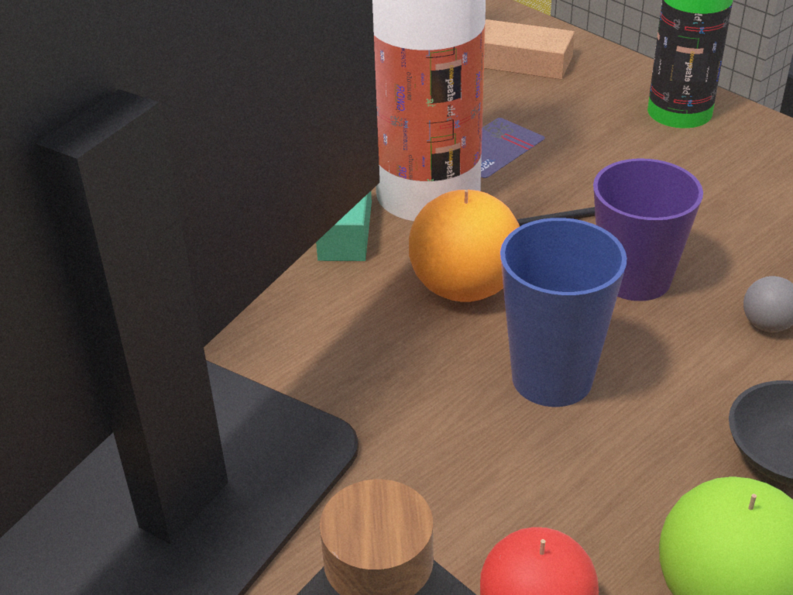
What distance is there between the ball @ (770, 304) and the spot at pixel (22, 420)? 50.3 centimetres.
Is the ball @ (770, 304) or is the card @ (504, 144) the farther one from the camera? The card.
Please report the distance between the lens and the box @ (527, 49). 108.9 centimetres.
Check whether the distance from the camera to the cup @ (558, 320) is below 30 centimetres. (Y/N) N.
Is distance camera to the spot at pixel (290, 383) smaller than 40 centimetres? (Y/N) N.
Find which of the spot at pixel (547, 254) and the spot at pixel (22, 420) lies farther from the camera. The spot at pixel (547, 254).
